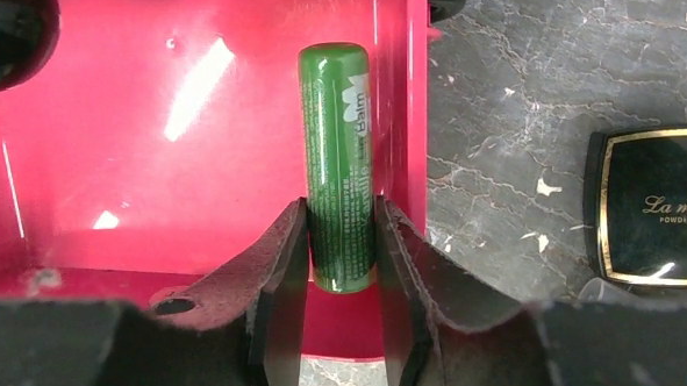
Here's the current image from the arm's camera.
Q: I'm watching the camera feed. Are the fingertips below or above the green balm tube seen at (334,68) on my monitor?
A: below
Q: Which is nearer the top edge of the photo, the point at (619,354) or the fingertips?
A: the fingertips
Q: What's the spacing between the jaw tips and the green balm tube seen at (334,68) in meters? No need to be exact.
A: 0.05 metres
